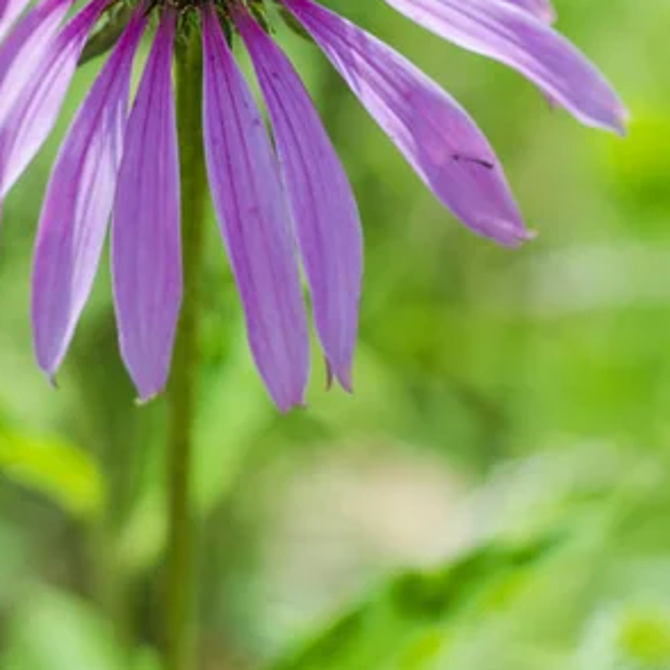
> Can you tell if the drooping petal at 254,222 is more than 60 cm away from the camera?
No
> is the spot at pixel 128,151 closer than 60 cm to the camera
Yes
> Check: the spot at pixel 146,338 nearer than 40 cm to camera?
Yes
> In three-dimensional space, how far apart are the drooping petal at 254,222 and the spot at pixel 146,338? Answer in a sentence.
The actual distance between the drooping petal at 254,222 and the spot at pixel 146,338 is close to 1.6 cm.
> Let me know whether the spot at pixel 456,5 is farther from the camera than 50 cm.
No
